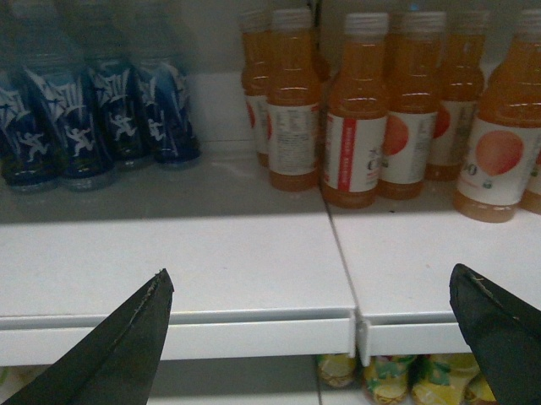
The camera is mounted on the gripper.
1. What's the distance from my viewpoint to the white shelf seen at (254, 253) in inches?
Around 12.8 inches.
2. please estimate depth for point (102, 108)
I need it in inches.
Around 17.6 inches.
3. Give me the depth of point (386, 202). I need it in inches.
Around 16.1 inches.
4. what's the real distance the white shelf seen at (254, 253) to point (204, 301)
I need it in inches.
Around 2.9 inches.
5. For this photo, is point (341, 320) or point (380, 131) closer to the camera?
Point (341, 320).
